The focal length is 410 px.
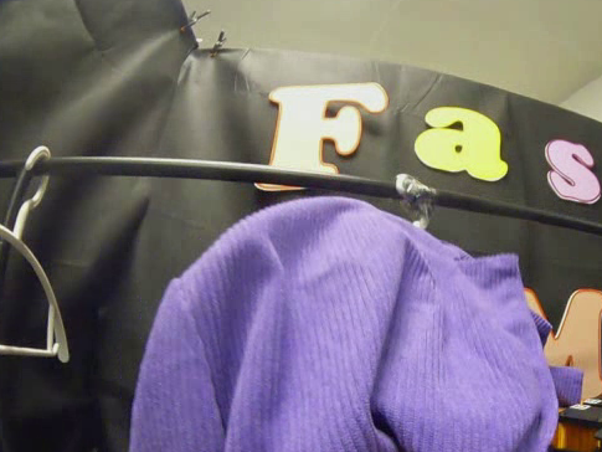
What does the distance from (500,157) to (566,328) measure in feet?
1.550

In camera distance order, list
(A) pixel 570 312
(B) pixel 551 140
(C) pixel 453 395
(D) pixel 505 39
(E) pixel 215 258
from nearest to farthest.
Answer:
(C) pixel 453 395 → (E) pixel 215 258 → (A) pixel 570 312 → (B) pixel 551 140 → (D) pixel 505 39

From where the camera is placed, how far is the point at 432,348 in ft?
0.409

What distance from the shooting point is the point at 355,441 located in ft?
0.323

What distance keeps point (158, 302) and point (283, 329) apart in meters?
0.574

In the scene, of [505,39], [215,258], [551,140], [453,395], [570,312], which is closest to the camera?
[453,395]

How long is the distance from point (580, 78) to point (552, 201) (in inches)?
72.85

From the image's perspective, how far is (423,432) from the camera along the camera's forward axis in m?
0.099

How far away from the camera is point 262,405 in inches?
4.58

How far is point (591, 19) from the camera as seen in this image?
147.2 cm

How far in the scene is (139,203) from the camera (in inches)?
27.22

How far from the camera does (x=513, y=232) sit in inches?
28.82

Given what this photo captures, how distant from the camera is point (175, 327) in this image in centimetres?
13.3

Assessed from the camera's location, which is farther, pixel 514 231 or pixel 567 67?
pixel 567 67

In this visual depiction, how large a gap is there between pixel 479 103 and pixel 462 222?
42.0cm

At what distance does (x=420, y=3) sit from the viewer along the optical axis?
171.6cm

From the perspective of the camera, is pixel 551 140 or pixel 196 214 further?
pixel 551 140

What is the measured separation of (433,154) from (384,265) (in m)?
0.736

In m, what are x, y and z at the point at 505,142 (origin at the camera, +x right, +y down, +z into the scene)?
(0.471, -0.250, 0.855)

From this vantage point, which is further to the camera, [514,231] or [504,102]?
[504,102]

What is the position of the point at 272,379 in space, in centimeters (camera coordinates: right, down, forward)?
(-1.2, 5.5, 12.2)

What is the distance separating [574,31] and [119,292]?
2382 millimetres

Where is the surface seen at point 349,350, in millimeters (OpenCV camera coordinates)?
(14, 45, 122)
